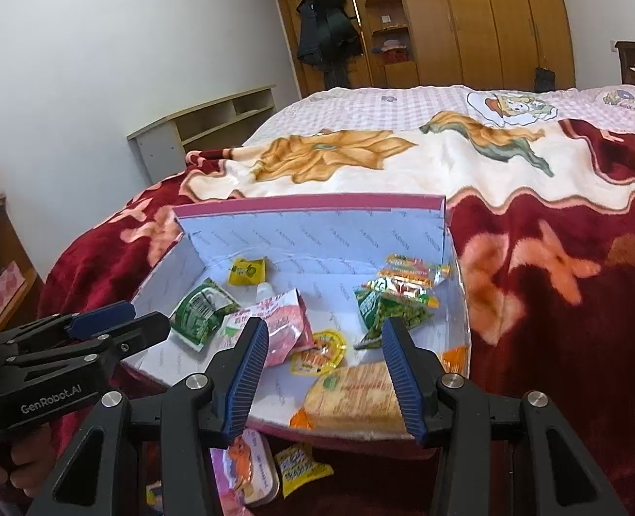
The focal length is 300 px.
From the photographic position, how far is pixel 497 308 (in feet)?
0.671

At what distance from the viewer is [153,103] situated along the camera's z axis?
146.4 centimetres

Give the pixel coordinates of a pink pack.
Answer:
[249,465]

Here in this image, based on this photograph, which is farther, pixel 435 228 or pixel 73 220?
pixel 73 220

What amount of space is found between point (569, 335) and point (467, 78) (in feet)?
9.235

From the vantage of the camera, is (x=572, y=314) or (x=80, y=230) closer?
(x=572, y=314)

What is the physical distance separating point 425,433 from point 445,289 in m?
0.187

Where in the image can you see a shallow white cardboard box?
[326,237]

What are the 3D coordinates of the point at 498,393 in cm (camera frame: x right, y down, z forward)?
(10.6, 8.1, 13.9)

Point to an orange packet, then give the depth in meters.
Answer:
(411, 276), 0.199 meters

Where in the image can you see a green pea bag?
(389,310)

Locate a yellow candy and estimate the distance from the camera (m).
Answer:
(246, 272), 0.298 m

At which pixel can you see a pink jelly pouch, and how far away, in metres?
(278,324), 0.199 metres

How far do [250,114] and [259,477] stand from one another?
208.2 cm

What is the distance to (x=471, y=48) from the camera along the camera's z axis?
1.897 meters

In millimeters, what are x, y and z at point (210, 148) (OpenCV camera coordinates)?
(-646, -646, 1617)

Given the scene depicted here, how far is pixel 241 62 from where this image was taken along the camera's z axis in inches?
85.91

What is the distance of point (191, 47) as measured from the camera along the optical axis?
1639 millimetres

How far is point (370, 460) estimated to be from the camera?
15.2cm

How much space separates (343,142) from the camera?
67.1 centimetres

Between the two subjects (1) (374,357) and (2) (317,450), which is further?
(1) (374,357)

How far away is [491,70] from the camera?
1937 mm

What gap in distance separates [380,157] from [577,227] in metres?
0.395
